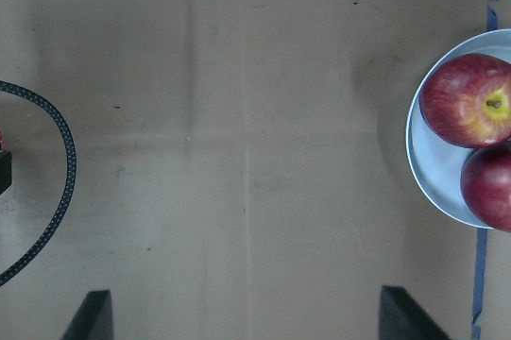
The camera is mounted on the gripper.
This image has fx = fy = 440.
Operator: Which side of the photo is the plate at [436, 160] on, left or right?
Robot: right
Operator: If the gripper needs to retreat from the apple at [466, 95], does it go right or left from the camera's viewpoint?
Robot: left
